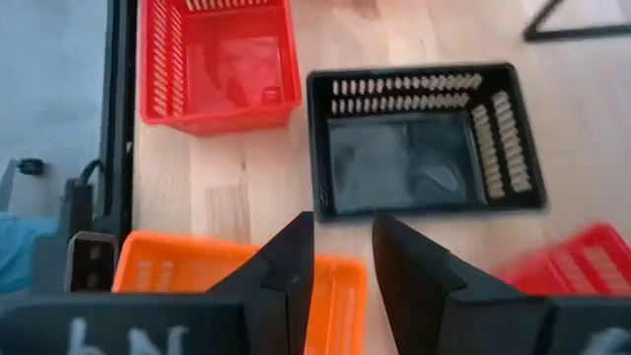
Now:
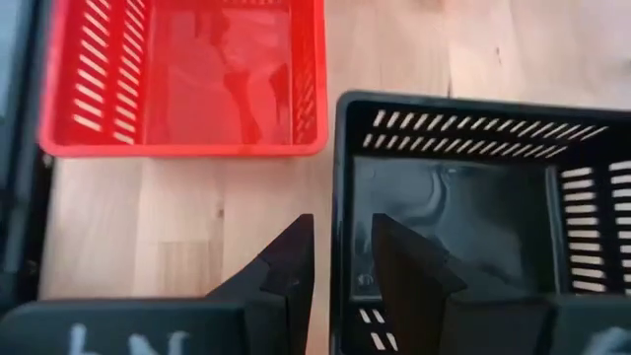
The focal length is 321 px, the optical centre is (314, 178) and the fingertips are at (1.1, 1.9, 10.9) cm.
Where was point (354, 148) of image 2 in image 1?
[325, 113]
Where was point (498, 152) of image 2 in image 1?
[423, 103]
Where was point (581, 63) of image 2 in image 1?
[482, 41]
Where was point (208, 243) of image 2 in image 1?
[238, 187]
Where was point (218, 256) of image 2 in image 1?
[245, 195]
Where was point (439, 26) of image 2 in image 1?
[378, 29]
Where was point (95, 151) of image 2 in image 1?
[164, 120]
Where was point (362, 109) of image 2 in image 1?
[323, 82]
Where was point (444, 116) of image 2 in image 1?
[376, 80]
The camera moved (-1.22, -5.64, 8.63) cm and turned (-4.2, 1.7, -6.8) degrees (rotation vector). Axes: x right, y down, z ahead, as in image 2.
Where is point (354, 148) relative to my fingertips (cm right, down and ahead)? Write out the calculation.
In image 1: (325, 113)
Lens distortion: small
Corrected for the turn = (325, 113) rotated by (4.2, -1.7, 6.8) degrees = (325, 89)
Disparity in y = 89 − 148 = -59 px
Pixels from centre = 89 − 178 = -89 px
Depth = (focal length × move down − pixels from centre × move ahead) ÷ disparity = (321 × (-5.64) − (-89) × 8.63) ÷ (-59) = (-1810.44 − (-768.07)) ÷ (-59) = -1042.37 ÷ (-59) = 17.7 cm
Right of the camera = (x − centre x) × depth ÷ focal length = (354 − 314) × 17.7 ÷ 321 = 2.2 cm
Down from the camera = (y − centre y) × depth ÷ focal length = (148 − 178) × 17.7 ÷ 321 = -1.7 cm
Offset = (right, down, depth) − fingertips = (2.2, -1.7, 17.7) − (1.1, 1.9, 10.9) = (1.1, -3.6, 6.8) cm
Between the fingers? no
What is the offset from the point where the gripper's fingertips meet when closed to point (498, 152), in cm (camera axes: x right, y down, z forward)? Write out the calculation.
In image 1: (423, 103)
Lens distortion: small
Corrected for the turn = (423, 103) rotated by (4.2, -1.7, 6.8) degrees = (424, 92)
Disparity in x = 424 − 498 = -74 px
Pixels from centre = 424 − 314 = 110 px
Depth = (focal length × move right − pixels from centre × move ahead) ÷ disparity = (321 × (-1.22) − 110 × 8.63) ÷ (-74) = (-391.62 − 949.3) ÷ (-74) = -1340.92 ÷ (-74) = 18.1 cm
Right of the camera = (x − centre x) × depth ÷ focal length = (498 − 314) × 18.1 ÷ 321 = 10.4 cm
Down from the camera = (y − centre y) × depth ÷ focal length = (152 − 178) × 18.1 ÷ 321 = -1.5 cm
Offset = (right, down, depth) − fingertips = (10.4, -1.5, 18.1) − (1.1, 1.9, 10.9) = (9.3, -3.4, 7.2) cm
Between the fingers? no
